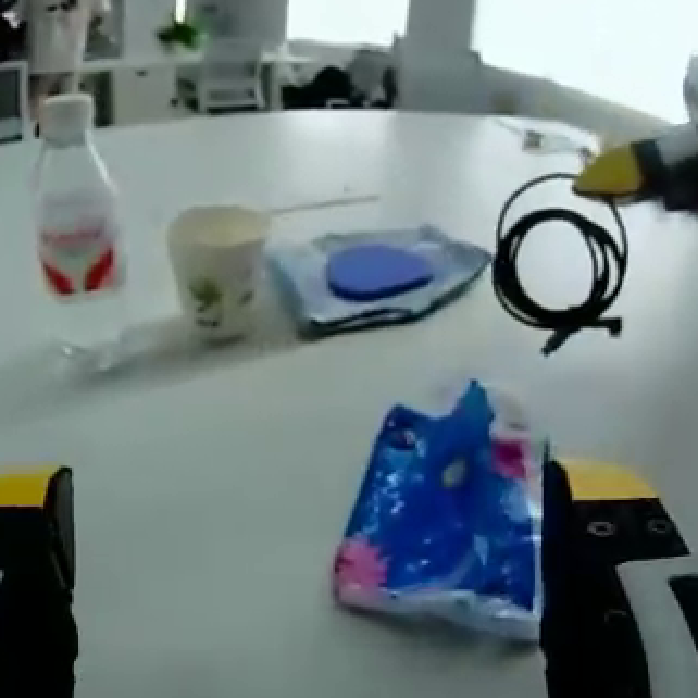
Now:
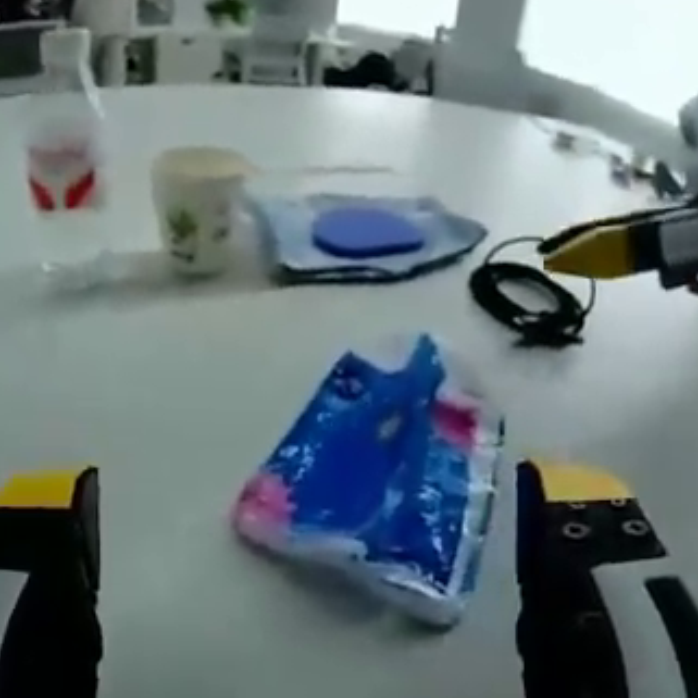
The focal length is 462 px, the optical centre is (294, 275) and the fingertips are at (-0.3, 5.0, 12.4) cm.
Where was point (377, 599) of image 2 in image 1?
[482, 634]
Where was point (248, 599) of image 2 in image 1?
[360, 658]
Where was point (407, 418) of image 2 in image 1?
[471, 464]
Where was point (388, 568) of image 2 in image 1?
[491, 606]
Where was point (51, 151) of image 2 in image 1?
[67, 235]
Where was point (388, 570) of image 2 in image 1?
[492, 608]
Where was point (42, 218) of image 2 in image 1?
[59, 302]
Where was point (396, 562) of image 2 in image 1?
[491, 598]
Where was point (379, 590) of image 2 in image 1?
[486, 626]
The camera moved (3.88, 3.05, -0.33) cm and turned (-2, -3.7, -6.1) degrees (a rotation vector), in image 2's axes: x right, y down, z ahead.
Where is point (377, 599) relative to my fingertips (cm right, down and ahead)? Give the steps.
In image 1: (482, 634)
Lens distortion: too large to triangulate
Estimated depth ≈ 15.4 cm
Right of the camera ≈ 3.4 cm
Down from the camera ≈ 13.4 cm
From the fingertips = (right, down, depth) − fingertips = (3.4, 13.4, 15.4) − (-0.3, 5.0, 12.4) = (3.7, 8.4, 3.0) cm
Between the fingers? no
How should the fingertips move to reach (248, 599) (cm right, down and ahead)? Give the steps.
In image 1: (360, 658)
Lens distortion: too large to triangulate
Estimated depth ≈ 15.0 cm
Right of the camera ≈ -1.8 cm
Down from the camera ≈ 12.9 cm
From the fingertips = (right, down, depth) − fingertips = (-1.8, 12.9, 15.0) − (-0.3, 5.0, 12.4) = (-1.5, 7.9, 2.6) cm
Between the fingers? no
